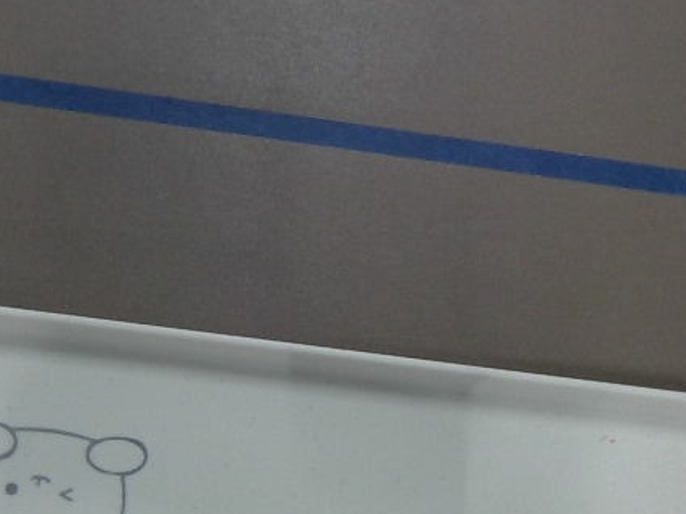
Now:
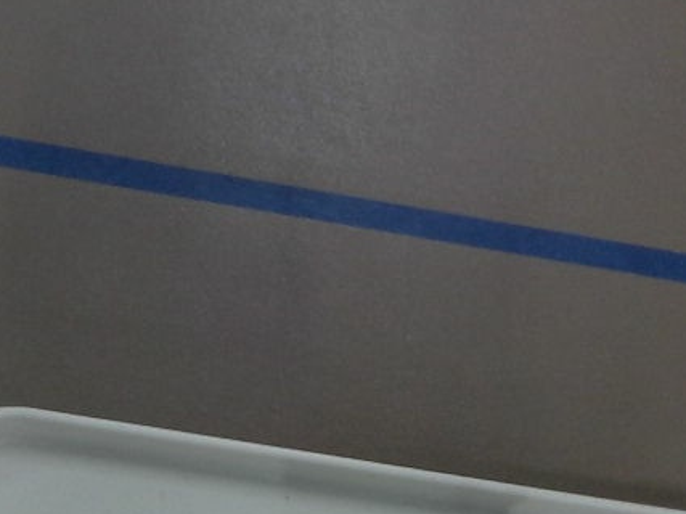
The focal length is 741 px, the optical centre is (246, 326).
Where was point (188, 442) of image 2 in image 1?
[130, 333]
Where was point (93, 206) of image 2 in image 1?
[42, 129]
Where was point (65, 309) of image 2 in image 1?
[18, 221]
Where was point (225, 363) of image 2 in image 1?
[165, 266]
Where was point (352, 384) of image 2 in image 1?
[280, 281]
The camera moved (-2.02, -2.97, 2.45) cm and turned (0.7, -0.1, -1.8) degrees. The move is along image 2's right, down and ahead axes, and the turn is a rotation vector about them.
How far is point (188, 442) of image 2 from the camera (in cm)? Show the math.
Match in image 1: (130, 333)
Lens distortion: small
With the camera's turn undone = (130, 333) rotated by (-0.7, 0.1, 1.8) degrees = (131, 338)
Shift in y = 338 - 442 = -104 px
Pixels from centre = 338 - 326 = 12 px
Depth = (focal length × move down - pixels from centre × move ahead) / shift = (741 × (-2.97) - 12 × 2.45) / (-104) = (-2200.77 - 29.4) / (-104) = -2230.17 / (-104) = 21.4 cm
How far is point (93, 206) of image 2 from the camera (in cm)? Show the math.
Match in image 1: (42, 129)
Lens distortion: small
With the camera's turn undone = (42, 129) rotated by (-0.7, 0.1, 1.8) degrees = (50, 132)
Shift in y = 132 - 206 = -74 px
Pixels from centre = 132 - 326 = -194 px
Depth = (focal length × move down - pixels from centre × move ahead) / shift = (741 × (-2.97) - (-194) × 2.45) / (-74) = (-2200.77 - (-475.3)) / (-74) = -1725.47 / (-74) = 23.3 cm
